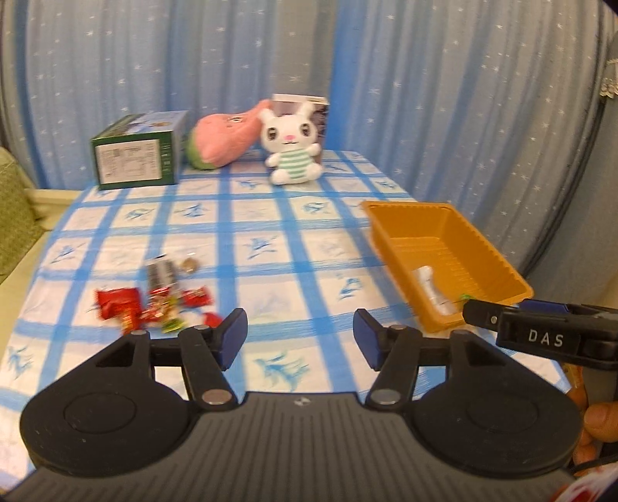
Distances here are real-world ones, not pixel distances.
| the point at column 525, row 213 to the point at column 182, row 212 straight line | 134.3 centimeters |
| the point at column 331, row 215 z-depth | 57.1 centimeters |
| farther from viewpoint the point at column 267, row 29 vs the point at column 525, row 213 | The point at column 525, row 213 |
